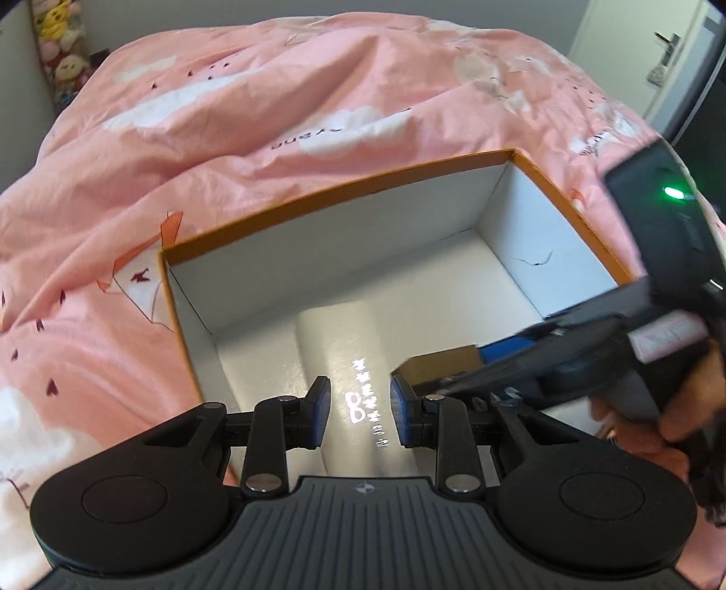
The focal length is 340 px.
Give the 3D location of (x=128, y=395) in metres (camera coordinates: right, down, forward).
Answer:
(-0.151, 0.060, 0.173)

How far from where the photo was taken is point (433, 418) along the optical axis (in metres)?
0.102

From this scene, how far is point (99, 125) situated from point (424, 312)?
437 millimetres

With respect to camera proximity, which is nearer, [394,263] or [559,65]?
[394,263]

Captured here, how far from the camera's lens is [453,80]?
0.408 m

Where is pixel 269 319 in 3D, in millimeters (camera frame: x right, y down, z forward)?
(-76, 13, 265)

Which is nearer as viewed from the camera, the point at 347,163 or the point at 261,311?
the point at 261,311

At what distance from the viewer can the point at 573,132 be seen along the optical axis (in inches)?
20.08

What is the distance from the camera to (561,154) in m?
0.456

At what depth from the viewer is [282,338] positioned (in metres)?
0.259

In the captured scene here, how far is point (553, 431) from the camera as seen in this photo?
75 mm

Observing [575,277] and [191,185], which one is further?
[191,185]

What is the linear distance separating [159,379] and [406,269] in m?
0.224

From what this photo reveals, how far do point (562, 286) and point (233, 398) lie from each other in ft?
0.925

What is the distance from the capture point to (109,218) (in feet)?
0.819

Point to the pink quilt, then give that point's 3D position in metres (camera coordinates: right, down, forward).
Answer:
(272, 136), at (-0.103, -0.186, 0.337)

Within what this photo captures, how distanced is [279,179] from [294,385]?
0.668 feet

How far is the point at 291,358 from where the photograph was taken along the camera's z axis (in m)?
0.250
